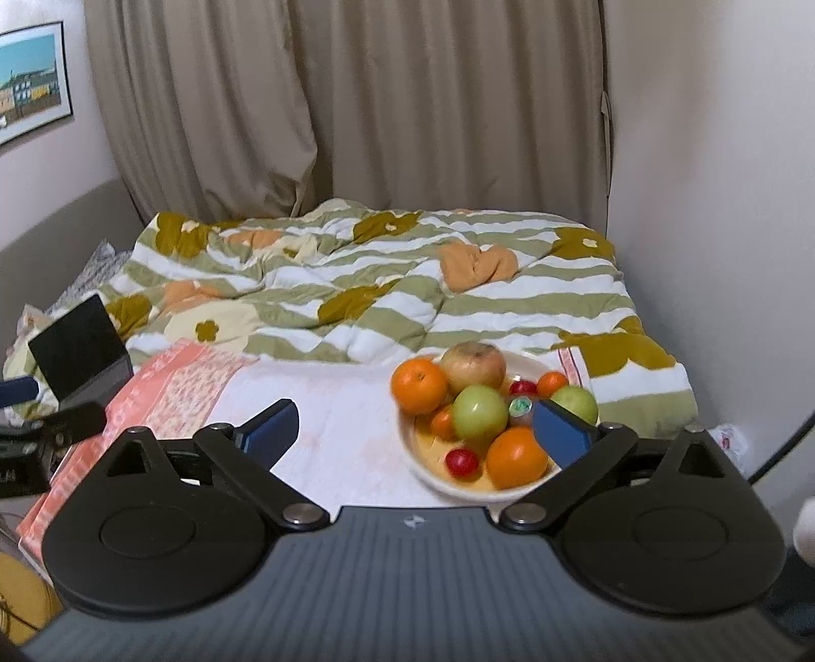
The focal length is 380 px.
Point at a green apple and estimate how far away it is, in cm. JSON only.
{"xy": [479, 408], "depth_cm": 34.1}
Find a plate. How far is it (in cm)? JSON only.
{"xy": [426, 453], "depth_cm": 37.4}
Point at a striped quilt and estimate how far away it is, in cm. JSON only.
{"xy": [346, 281], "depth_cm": 102.9}
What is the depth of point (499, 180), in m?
1.43
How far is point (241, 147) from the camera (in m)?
1.31
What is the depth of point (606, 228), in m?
1.31
